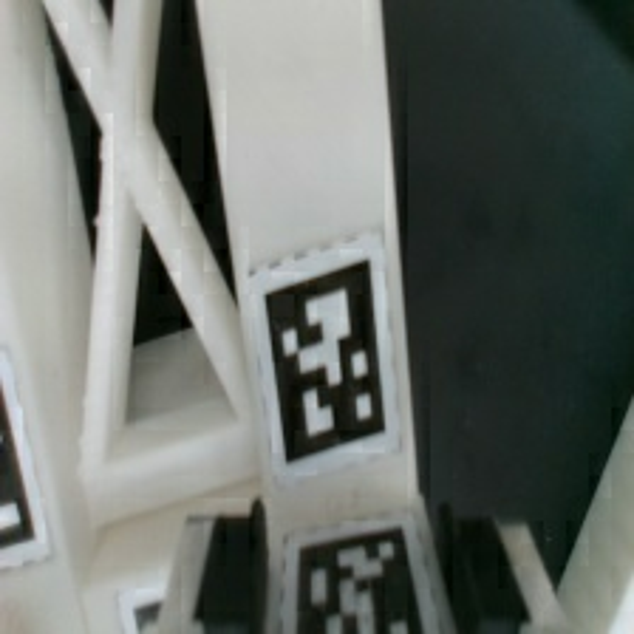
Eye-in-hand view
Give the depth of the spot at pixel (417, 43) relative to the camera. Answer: Approximately 6.9 in.
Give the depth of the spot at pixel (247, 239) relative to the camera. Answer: Approximately 4.5 in.
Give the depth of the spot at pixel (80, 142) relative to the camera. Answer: Approximately 6.8 in.
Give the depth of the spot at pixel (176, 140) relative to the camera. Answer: Approximately 6.9 in.
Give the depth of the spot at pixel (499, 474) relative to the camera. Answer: Approximately 8.1 in.
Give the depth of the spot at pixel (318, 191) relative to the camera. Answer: Approximately 4.5 in.
